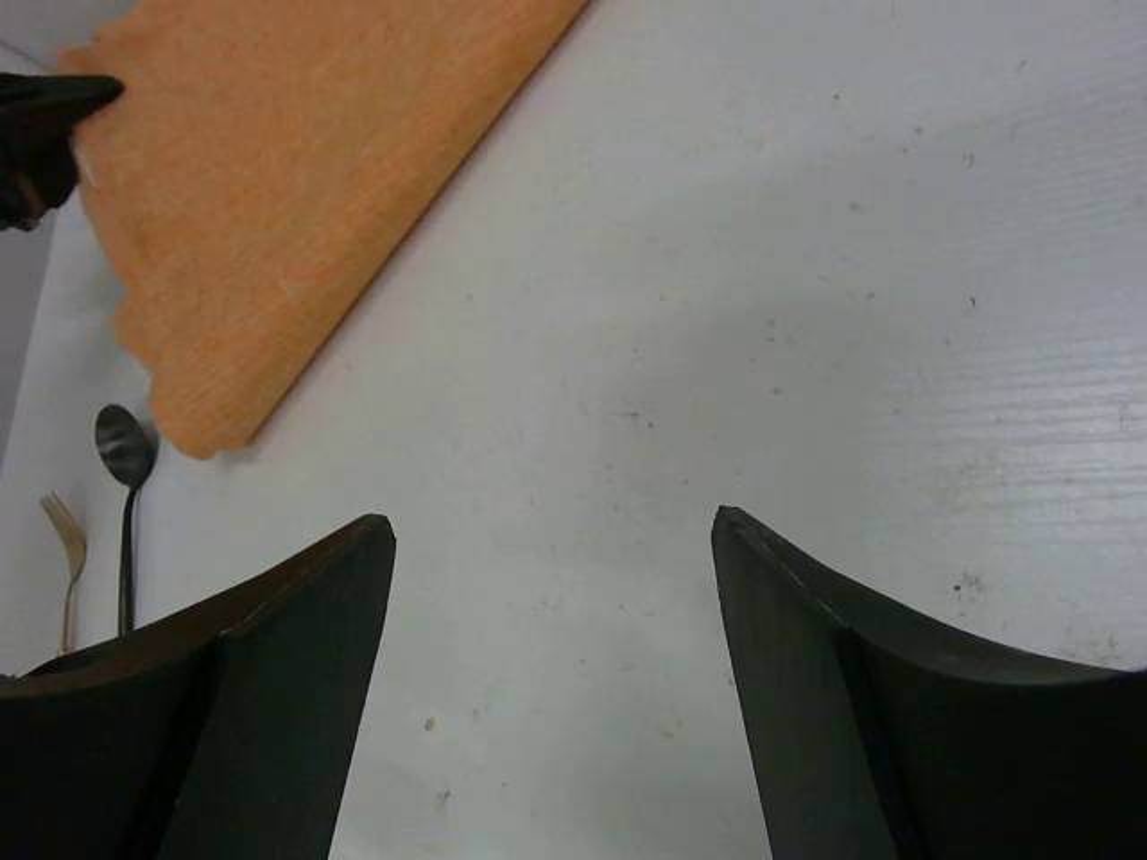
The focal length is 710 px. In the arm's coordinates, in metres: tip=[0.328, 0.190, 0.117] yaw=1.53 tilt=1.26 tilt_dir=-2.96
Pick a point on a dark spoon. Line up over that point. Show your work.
Dark spoon: pixel (126, 448)
Going straight down, the gripper lands at: (728, 570)
Offset right in the image ≈ -0.378 m
Offset up in the image ≈ 0.103 m
Image right, in the arm's axes = (cos(yaw), sin(yaw)) = (cos(1.53), sin(1.53)) = (0.041, 0.999)
Image up, in the arm's axes = (-sin(yaw), cos(yaw)) = (-0.999, 0.041)
Move = offset right · image right + offset up · image up = -0.378 · (0.041, 0.999) + 0.103 · (-0.999, 0.041) = (-0.118, -0.373) m
New position = tip + move = (0.328, 0.190) + (-0.118, -0.373) = (0.210, -0.183) m
Length of the move = √((-0.118)² + (-0.373)²) = 0.391 m
Lined up already (within 0.02 m)? 0.391 ≥ 0.02, so no
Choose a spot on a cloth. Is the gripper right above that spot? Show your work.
Cloth: pixel (280, 135)
Going straight down, the gripper lands at: (728, 570)
Offset right in the image ≈ -0.214 m
Offset up in the image ≈ 0.243 m
Image right, in the arm's axes = (cos(yaw), sin(yaw)) = (cos(1.53), sin(1.53)) = (0.041, 0.999)
Image up, in the arm's axes = (-sin(yaw), cos(yaw)) = (-0.999, 0.041)
Move = offset right · image right + offset up · image up = -0.214 · (0.041, 0.999) + 0.243 · (-0.999, 0.041) = (-0.252, -0.204) m
New position = tip + move = (0.328, 0.190) + (-0.252, -0.204) = (0.076, -0.014) m
Length of the move = √((-0.252)² + (-0.204)²) = 0.324 m
Lined up (within 0.02 m)? 0.324 ≥ 0.02, so no
